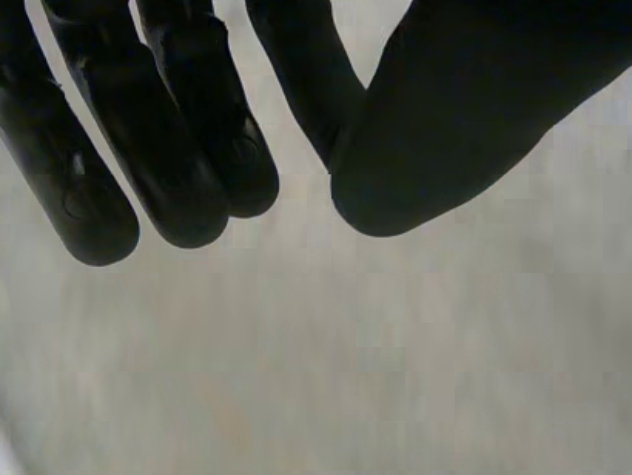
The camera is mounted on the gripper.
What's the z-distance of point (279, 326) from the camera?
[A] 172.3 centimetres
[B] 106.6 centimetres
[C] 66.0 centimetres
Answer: C
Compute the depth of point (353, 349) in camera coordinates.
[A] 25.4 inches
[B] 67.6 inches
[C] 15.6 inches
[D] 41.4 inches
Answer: A
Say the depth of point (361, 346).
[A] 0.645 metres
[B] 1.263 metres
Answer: A
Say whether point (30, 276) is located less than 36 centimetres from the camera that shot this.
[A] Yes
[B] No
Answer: B
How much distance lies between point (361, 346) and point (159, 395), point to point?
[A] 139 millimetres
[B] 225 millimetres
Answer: B
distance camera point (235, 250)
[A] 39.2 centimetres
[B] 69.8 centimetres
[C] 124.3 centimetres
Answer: B
